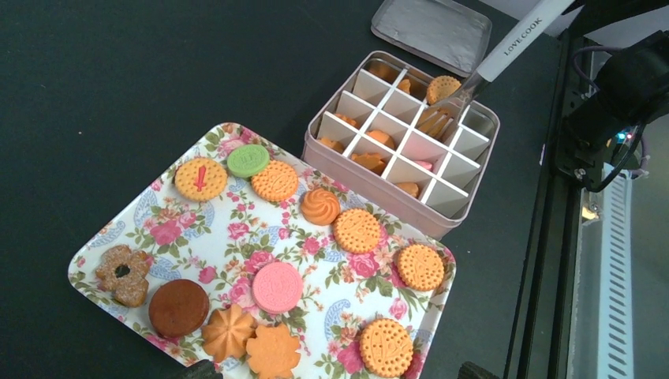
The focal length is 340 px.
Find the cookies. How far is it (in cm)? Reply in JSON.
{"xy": [356, 230], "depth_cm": 34.7}
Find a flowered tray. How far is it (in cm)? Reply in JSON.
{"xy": [158, 209], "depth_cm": 32.6}
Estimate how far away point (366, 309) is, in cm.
32.0
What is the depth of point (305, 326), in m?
0.301
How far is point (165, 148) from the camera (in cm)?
36.2
